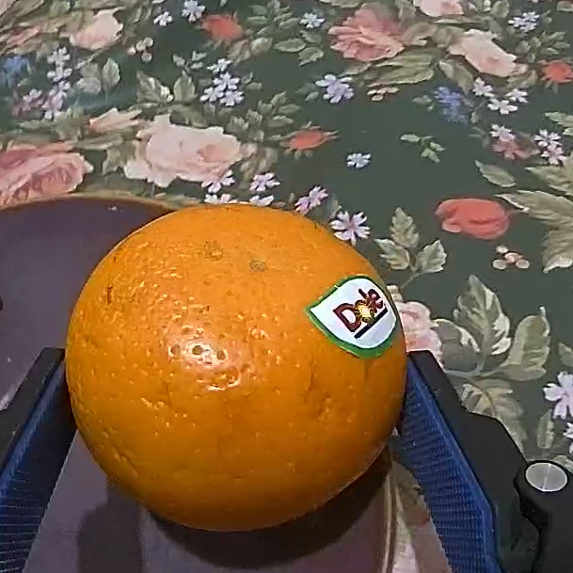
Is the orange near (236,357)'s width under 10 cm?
yes
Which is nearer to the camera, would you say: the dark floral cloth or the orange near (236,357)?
the orange
